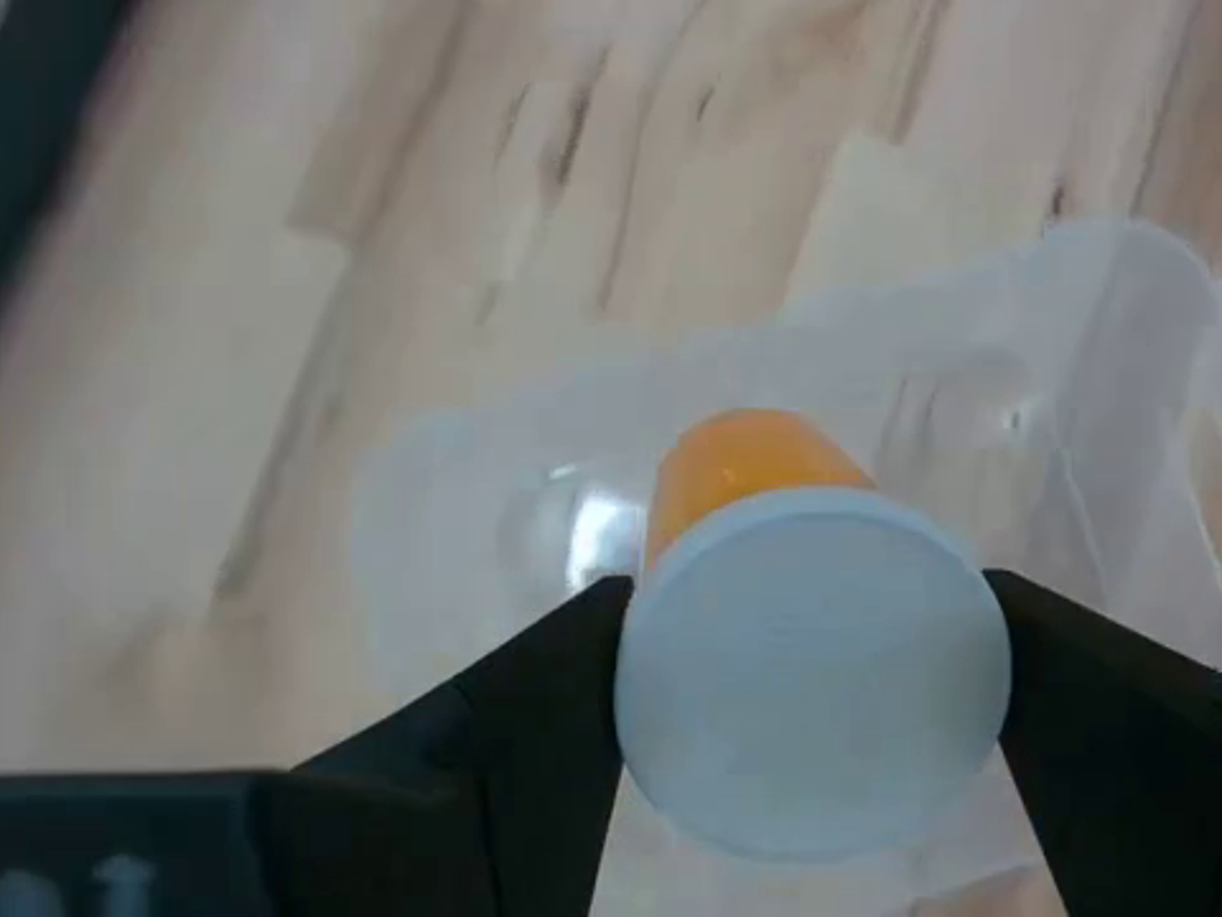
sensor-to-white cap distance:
88 millimetres
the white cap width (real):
43 millimetres
